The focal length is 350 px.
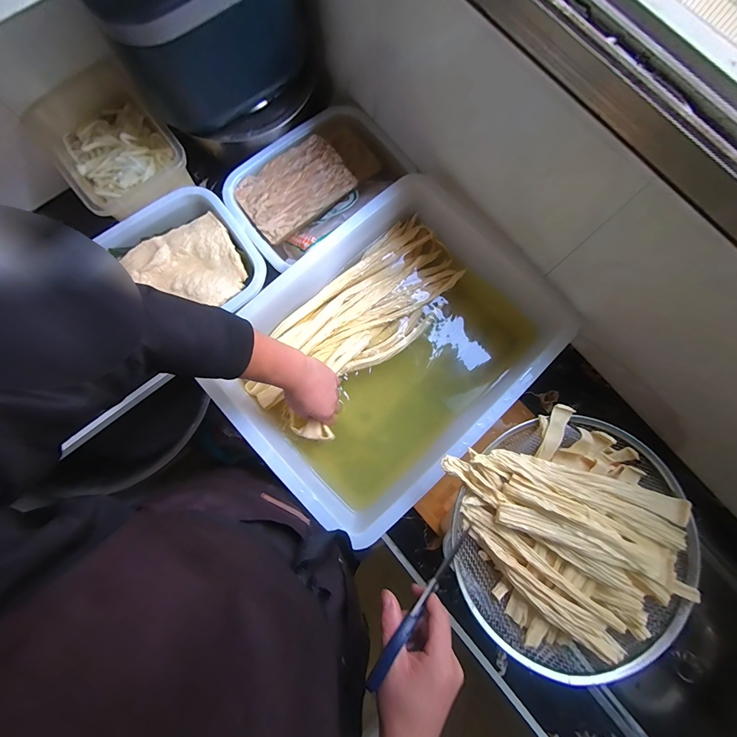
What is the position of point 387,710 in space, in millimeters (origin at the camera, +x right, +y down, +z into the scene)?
(16, 292, 300)

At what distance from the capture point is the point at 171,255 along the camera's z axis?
0.580 metres

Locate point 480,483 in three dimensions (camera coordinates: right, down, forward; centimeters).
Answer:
(13.4, 13.7, 42.0)

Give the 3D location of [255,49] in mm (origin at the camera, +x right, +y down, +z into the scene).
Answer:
(-154, -436, 481)

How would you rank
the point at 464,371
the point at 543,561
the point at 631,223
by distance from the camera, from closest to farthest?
the point at 543,561, the point at 631,223, the point at 464,371

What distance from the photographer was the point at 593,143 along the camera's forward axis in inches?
17.14

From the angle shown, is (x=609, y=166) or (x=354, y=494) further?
(x=354, y=494)

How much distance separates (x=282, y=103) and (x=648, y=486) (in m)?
0.777

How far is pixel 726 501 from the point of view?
54.8cm

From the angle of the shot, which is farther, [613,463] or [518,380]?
[518,380]

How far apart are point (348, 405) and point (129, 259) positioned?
0.437 metres

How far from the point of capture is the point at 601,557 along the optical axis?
386 mm

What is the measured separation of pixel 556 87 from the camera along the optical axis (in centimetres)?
42.9

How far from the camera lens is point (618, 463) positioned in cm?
43.8

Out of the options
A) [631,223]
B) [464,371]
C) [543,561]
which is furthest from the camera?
[464,371]

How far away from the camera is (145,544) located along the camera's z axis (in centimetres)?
19.2

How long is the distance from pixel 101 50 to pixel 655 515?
0.985m

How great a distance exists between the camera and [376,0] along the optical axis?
44.8 centimetres

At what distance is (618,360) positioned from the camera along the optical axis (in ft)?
1.901

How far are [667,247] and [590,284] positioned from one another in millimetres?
90

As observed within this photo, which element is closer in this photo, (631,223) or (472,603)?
(472,603)

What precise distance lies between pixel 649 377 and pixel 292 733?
64.7 centimetres

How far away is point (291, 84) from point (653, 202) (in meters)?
0.557
